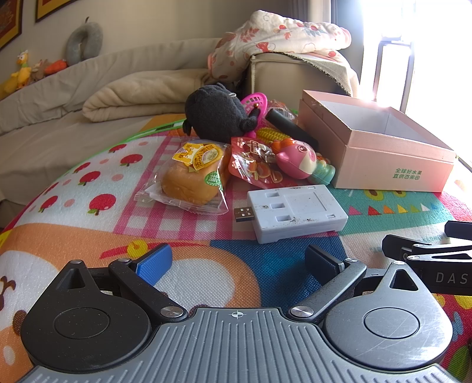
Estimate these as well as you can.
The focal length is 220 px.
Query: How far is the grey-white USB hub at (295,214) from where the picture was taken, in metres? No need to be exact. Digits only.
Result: 0.17
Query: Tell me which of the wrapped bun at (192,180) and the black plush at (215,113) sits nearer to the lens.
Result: wrapped bun
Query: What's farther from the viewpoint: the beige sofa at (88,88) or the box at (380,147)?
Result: beige sofa
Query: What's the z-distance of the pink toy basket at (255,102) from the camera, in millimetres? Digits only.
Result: 308
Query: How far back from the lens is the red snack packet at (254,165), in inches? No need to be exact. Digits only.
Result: 8
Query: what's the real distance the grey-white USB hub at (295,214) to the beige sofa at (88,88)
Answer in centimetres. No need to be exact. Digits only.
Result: 124
